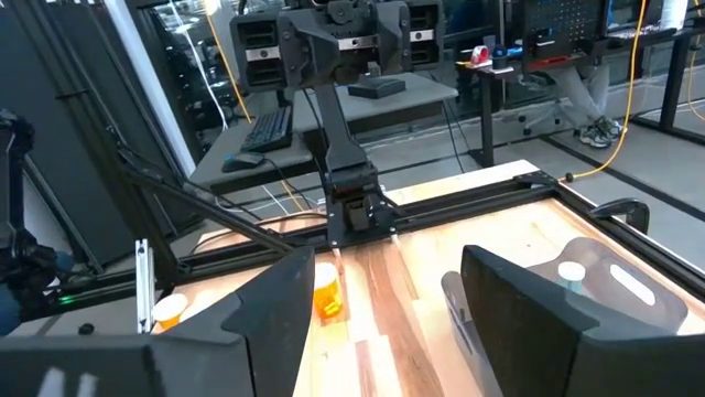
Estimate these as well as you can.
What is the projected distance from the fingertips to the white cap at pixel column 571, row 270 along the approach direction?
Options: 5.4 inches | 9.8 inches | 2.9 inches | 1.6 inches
9.8 inches

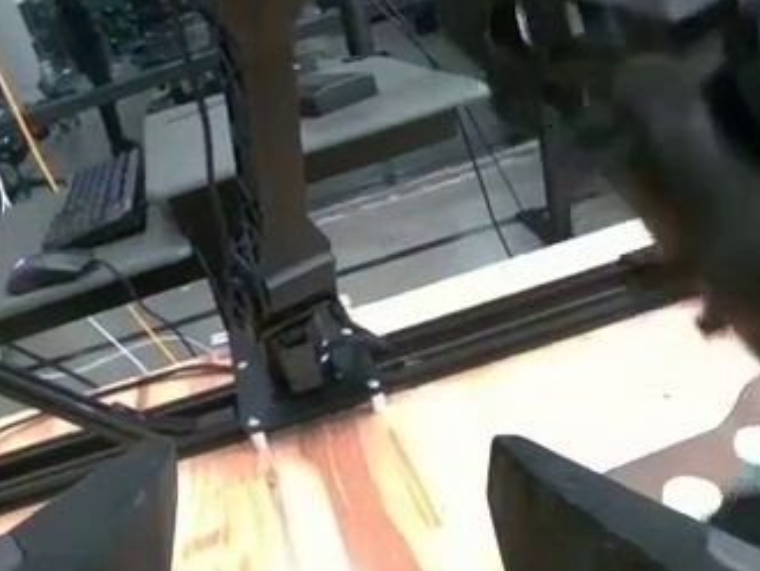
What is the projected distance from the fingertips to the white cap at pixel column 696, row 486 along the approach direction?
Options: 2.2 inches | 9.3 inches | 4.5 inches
9.3 inches

